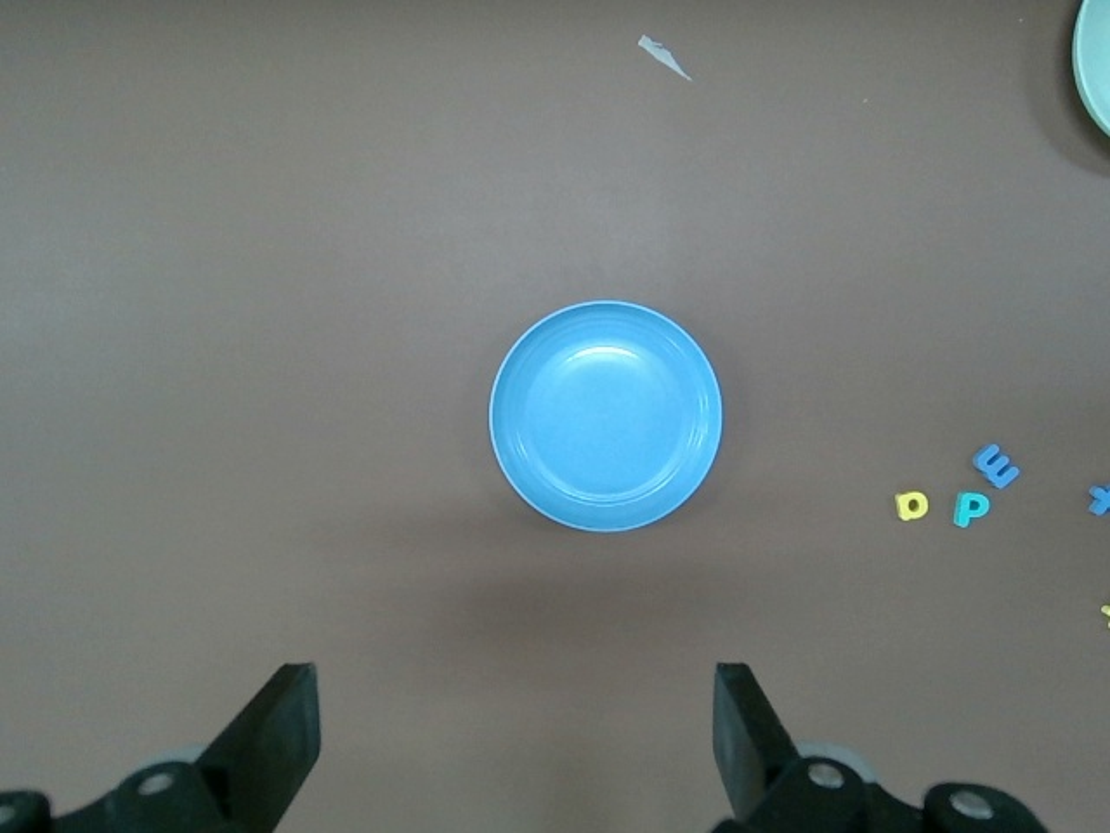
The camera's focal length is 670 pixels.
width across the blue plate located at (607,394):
19.6 centimetres
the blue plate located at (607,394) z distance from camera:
58.5 centimetres
